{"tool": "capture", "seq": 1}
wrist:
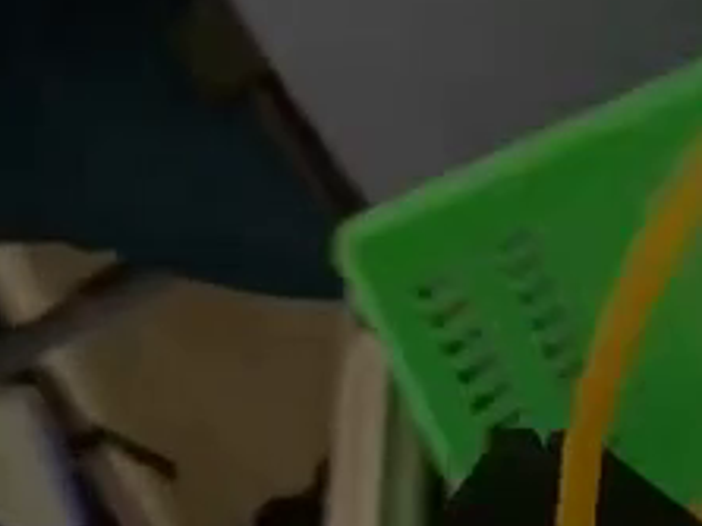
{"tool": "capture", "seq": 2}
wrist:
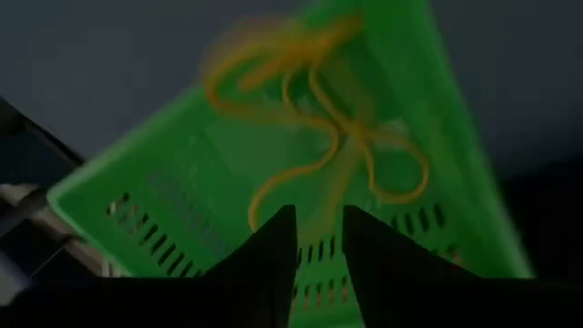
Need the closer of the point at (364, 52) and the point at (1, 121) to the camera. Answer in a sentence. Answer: The point at (364, 52) is closer to the camera.
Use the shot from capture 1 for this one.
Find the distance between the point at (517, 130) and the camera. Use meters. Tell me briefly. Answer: Roughly 0.245 m from the viewpoint.
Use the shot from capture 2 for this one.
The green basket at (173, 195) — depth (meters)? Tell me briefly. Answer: Roughly 0.166 m.
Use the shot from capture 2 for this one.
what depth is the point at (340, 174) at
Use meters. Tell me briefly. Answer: Looks like 0.152 m.
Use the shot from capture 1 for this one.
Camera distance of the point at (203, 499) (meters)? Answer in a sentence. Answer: Its depth is about 1.631 m.
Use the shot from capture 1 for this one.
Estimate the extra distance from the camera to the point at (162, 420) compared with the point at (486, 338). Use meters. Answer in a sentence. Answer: It's 1.384 m deeper.
